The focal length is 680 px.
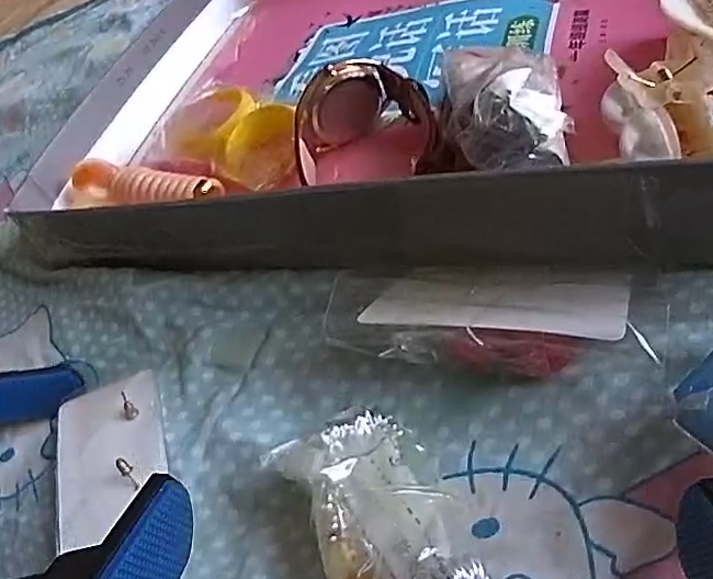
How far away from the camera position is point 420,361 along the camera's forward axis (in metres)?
0.179

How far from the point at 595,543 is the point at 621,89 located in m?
0.121

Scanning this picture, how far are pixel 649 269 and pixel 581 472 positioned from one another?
0.196 feet

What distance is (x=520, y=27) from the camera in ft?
0.838

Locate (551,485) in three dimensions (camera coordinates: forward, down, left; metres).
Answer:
(0.152, 0.047, -0.046)

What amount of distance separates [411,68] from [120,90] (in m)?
0.149

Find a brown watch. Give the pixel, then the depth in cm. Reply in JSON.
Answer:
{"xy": [359, 115], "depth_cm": 24.3}

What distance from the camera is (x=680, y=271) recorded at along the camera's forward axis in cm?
16.8

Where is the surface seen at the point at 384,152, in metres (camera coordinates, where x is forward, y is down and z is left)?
(0.239, -0.049, -0.010)

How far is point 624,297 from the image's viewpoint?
163 millimetres

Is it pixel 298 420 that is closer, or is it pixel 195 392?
pixel 298 420

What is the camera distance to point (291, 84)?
0.954 ft

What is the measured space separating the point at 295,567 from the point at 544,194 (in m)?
0.114

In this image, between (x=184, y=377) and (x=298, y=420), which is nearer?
(x=298, y=420)

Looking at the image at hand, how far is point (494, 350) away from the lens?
16.3 centimetres

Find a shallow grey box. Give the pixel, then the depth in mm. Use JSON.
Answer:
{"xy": [441, 241], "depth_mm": 185}

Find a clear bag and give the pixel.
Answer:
(109, 455)

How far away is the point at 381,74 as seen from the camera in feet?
0.768

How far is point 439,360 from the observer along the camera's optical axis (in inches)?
6.91

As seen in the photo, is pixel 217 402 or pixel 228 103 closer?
pixel 217 402
